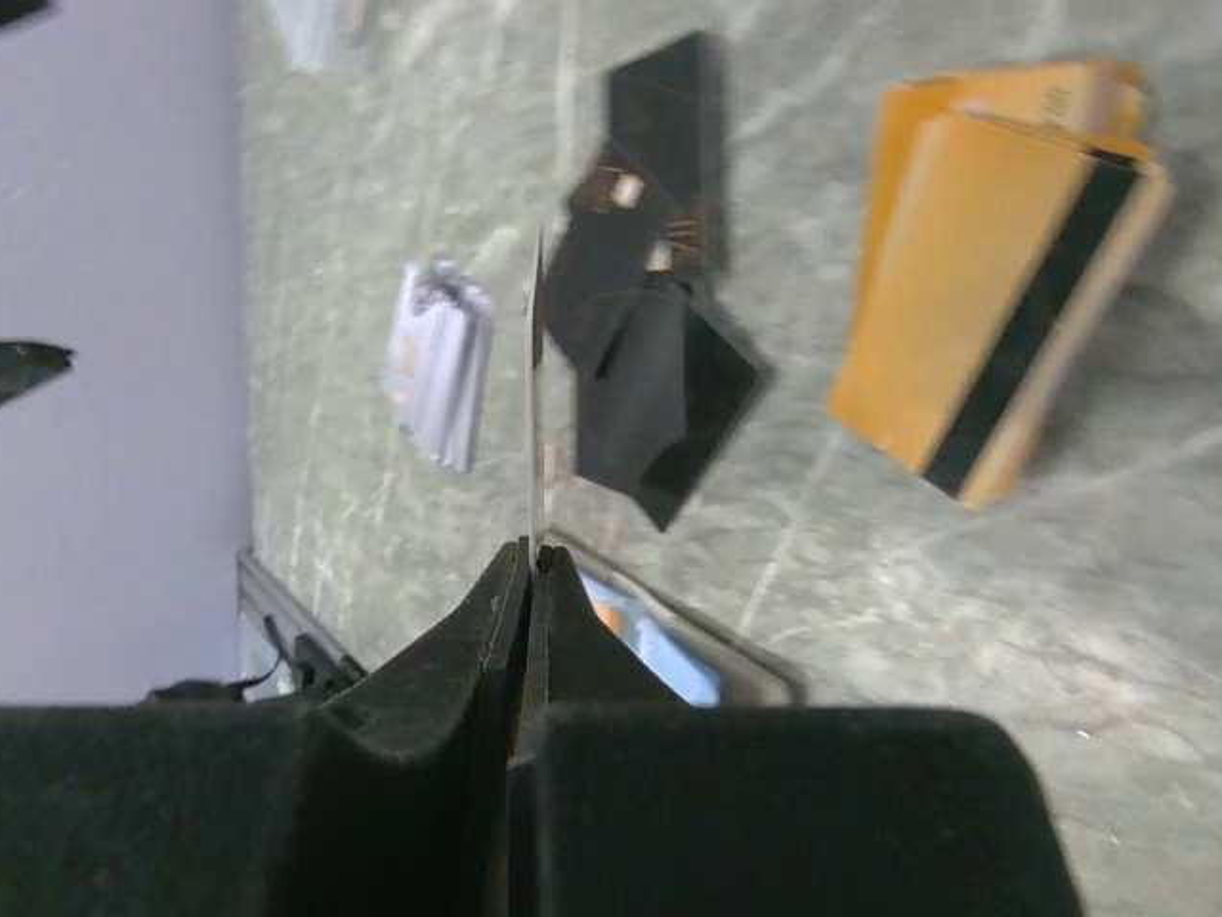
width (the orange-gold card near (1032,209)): 5.9 cm
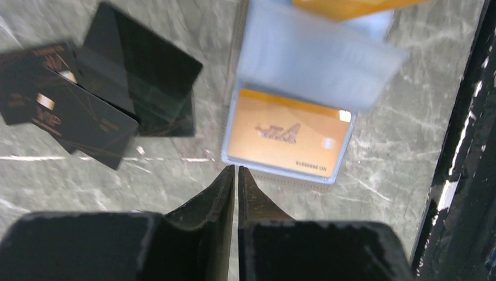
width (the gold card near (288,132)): 5.5 cm
